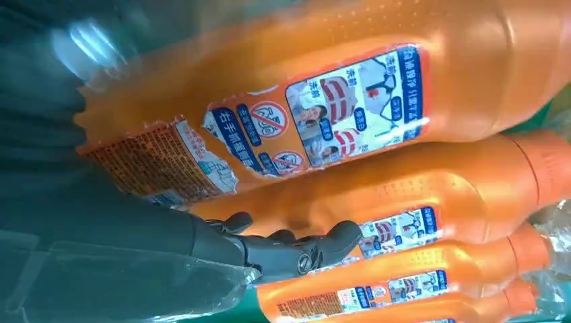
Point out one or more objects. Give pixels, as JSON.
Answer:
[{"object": "label", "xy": [324, 114]}]

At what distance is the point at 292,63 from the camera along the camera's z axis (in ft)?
0.396

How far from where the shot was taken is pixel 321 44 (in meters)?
0.119
